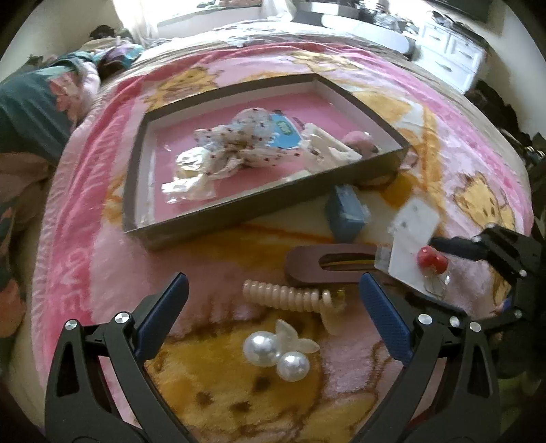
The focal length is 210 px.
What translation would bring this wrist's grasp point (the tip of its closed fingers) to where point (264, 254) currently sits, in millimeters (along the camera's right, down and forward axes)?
(-7, -4, 40)

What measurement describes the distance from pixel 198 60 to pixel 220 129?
1.604ft

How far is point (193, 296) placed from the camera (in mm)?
152

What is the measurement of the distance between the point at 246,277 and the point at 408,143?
224mm

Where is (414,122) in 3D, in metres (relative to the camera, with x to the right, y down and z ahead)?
(0.260, -0.174, 0.293)

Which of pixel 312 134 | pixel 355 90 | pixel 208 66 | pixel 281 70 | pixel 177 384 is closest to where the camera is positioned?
pixel 177 384

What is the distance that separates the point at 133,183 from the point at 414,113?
481 millimetres

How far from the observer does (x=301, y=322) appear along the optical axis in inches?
5.45

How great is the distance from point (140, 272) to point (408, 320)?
20.5 centimetres

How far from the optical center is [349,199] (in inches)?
6.57

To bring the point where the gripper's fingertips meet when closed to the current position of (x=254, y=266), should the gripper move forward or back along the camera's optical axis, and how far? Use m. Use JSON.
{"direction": "forward", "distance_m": 0.035}

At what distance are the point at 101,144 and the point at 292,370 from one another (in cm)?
45.7

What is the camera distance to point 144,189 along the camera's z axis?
0.206m

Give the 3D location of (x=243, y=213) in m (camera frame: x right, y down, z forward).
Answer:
(-0.024, -0.004, 0.175)

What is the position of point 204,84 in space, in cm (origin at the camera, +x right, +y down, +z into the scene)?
(-15.0, -29.3, 37.9)

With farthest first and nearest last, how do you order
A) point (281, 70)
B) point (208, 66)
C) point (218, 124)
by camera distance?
point (208, 66)
point (281, 70)
point (218, 124)

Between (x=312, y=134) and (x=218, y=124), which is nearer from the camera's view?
(x=312, y=134)

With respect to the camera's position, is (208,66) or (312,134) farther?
(208,66)

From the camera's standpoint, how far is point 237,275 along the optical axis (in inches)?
6.36

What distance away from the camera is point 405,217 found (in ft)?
0.555

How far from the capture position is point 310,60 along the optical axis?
1.507 feet

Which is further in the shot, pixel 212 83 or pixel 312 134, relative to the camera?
pixel 212 83

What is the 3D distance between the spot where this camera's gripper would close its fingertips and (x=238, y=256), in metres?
0.049

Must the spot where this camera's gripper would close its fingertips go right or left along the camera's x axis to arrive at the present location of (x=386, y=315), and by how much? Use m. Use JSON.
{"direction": "right", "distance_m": 0.051}

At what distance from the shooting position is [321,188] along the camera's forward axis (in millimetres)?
189

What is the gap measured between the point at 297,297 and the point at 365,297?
0.161 feet

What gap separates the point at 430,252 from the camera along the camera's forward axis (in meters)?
0.132
